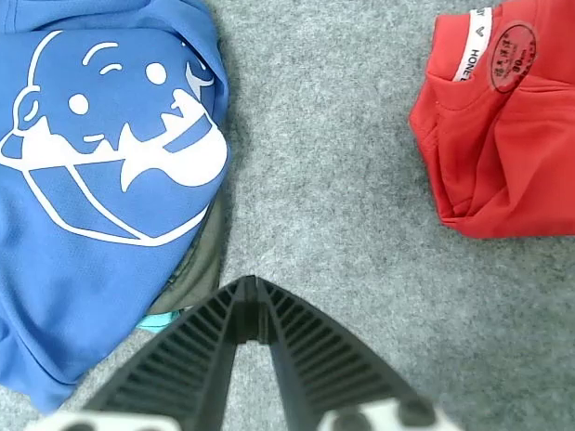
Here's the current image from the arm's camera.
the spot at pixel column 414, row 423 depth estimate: 7 cm
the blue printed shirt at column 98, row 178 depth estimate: 22 cm
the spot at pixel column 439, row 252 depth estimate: 24 cm
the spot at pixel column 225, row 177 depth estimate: 27 cm
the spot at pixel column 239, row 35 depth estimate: 27 cm
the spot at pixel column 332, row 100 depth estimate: 26 cm
